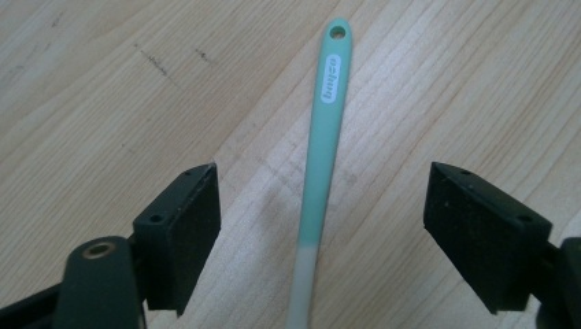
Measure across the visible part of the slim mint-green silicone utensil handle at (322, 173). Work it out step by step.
Real size ≈ 1.2 cm
Edges: (306, 172), (332, 175)
Size in pixels = √((332 - 306)² + (175 - 172)²) = 26 px
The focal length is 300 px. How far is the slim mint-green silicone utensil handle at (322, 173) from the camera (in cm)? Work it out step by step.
Distance from the camera = focal length · real size / size in pixels = 300 · 1.2 / 26 = 13.8 cm
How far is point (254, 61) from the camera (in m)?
0.154
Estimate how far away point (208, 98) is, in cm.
15.4
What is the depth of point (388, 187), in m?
0.134
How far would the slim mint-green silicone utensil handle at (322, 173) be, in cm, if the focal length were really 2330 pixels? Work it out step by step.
Distance from the camera = focal length · real size / size in pixels = 2330 · 1.2 / 26 = 107.5 cm
